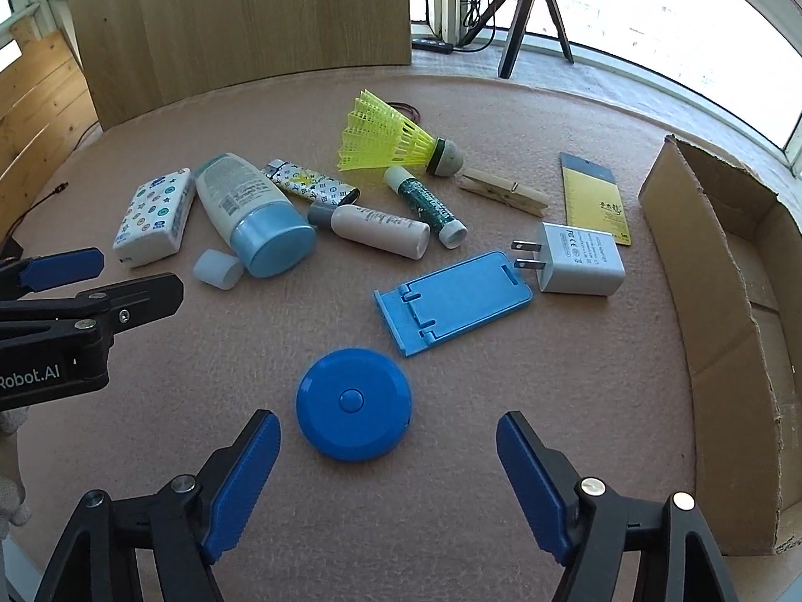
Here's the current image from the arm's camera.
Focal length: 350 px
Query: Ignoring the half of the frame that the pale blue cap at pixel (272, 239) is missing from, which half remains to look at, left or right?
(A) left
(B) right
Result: (A) left
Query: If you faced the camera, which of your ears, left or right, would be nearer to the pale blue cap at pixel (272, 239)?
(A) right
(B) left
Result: (A) right
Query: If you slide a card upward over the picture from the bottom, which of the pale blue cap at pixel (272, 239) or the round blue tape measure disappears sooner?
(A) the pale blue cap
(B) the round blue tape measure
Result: (B) the round blue tape measure
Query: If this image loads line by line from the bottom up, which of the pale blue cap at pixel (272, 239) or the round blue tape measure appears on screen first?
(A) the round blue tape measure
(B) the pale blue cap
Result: (A) the round blue tape measure
